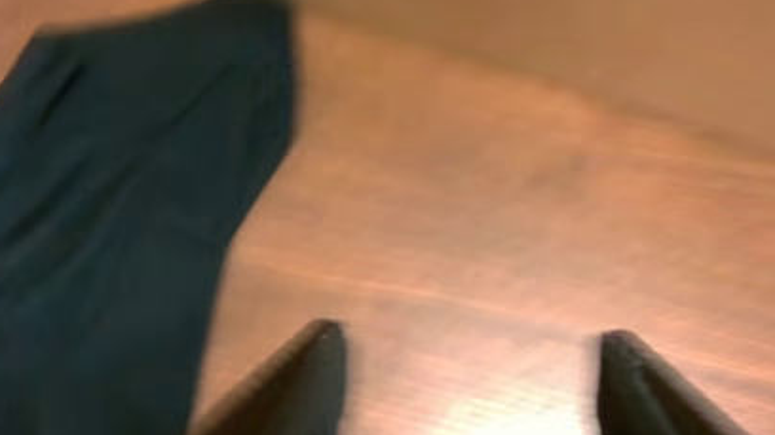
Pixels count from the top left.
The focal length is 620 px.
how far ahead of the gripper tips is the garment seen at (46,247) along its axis It's 17.9cm.
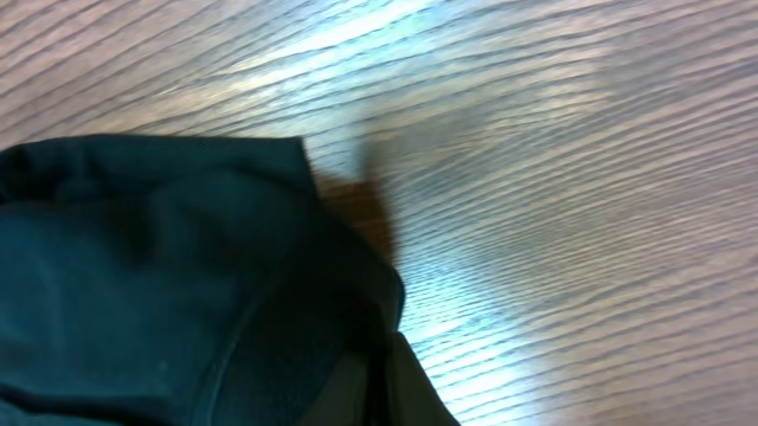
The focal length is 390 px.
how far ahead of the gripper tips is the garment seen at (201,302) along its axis It's 8.4cm.
